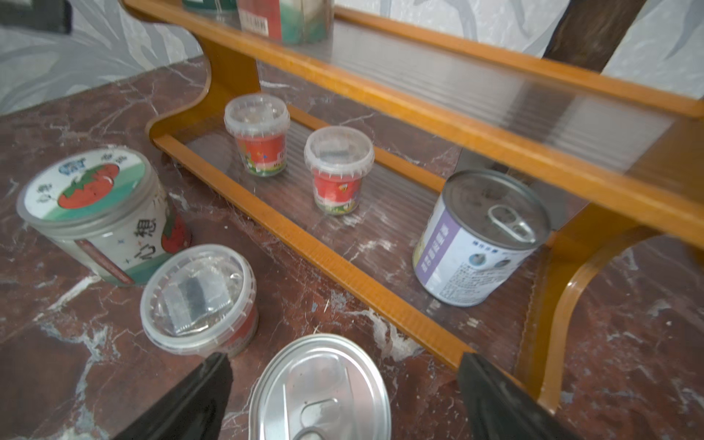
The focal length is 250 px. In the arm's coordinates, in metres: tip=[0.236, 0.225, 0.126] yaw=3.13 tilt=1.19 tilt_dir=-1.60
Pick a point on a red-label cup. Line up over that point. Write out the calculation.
Red-label cup: at (256, 136)
Spot straight below the gripper: (341, 394)
Offset right in the picture ≈ -0.092 m
Offset up in the picture ≈ 0.208 m
Picture right, in the arm's axes = (cos(yaw), sin(yaw)) = (cos(3.13), sin(3.13)) = (-1.000, 0.012)
Picture up, in the arm's axes = (-sin(yaw), cos(yaw)) = (-0.012, -1.000)
Move = offset right * picture right + offset up * picture up = -0.092 * (-1.000, 0.012) + 0.208 * (-0.012, -1.000) = (0.090, -0.209) m
Target = tip + move = (0.236, 0.225) + (0.090, -0.209) = (0.326, 0.016) m
Distance to move = sqrt(0.090^2 + (-0.209)^2) = 0.228 m
Lined up before the move (within 0.02 m)? 0.228 >= 0.02, so no
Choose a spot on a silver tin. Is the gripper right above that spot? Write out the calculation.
Silver tin: at (320, 389)
Spot straight below the gripper: (341, 394)
Offset right in the picture ≈ -0.013 m
Offset up in the picture ≈ 0.002 m
Picture right, in the arm's axes = (cos(yaw), sin(yaw)) = (cos(3.13), sin(3.13)) = (-1.000, 0.012)
Picture up, in the arm's axes = (-sin(yaw), cos(yaw)) = (-0.012, -1.000)
Move = offset right * picture right + offset up * picture up = -0.013 * (-1.000, 0.012) + 0.002 * (-0.012, -1.000) = (0.013, -0.002) m
Target = tip + move = (0.236, 0.225) + (0.013, -0.002) = (0.249, 0.223) m
Distance to move = sqrt(0.013^2 + (-0.002)^2) = 0.013 m
Lined up (within 0.02 m)? 0.013 < 0.02, so yes
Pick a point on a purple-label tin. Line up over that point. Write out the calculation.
Purple-label tin: at (479, 235)
Spot straight below the gripper: (341, 394)
Offset right in the picture ≈ 0.088 m
Offset up in the picture ≈ 0.076 m
Picture right, in the arm's axes = (cos(yaw), sin(yaw)) = (cos(3.13), sin(3.13)) = (-1.000, 0.012)
Picture up, in the arm's axes = (-sin(yaw), cos(yaw)) = (-0.012, -1.000)
Move = offset right * picture right + offset up * picture up = 0.088 * (-1.000, 0.012) + 0.076 * (-0.012, -1.000) = (-0.089, -0.075) m
Target = tip + move = (0.236, 0.225) + (-0.089, -0.075) = (0.147, 0.150) m
Distance to move = sqrt((-0.089)^2 + (-0.075)^2) = 0.116 m
Lined up before the move (within 0.02 m)? 0.116 >= 0.02, so no
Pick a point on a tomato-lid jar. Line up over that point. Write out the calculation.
Tomato-lid jar: at (95, 213)
Spot straight below the gripper: (341, 394)
Offset right in the picture ≈ -0.175 m
Offset up in the picture ≈ 0.094 m
Picture right, in the arm's axes = (cos(yaw), sin(yaw)) = (cos(3.13), sin(3.13)) = (-1.000, 0.012)
Picture up, in the arm's axes = (-sin(yaw), cos(yaw)) = (-0.012, -1.000)
Move = offset right * picture right + offset up * picture up = -0.175 * (-1.000, 0.012) + 0.094 * (-0.012, -1.000) = (0.174, -0.096) m
Target = tip + move = (0.236, 0.225) + (0.174, -0.096) = (0.410, 0.129) m
Distance to move = sqrt(0.174^2 + (-0.096)^2) = 0.199 m
Lined up before the move (within 0.02 m)? 0.199 >= 0.02, so no
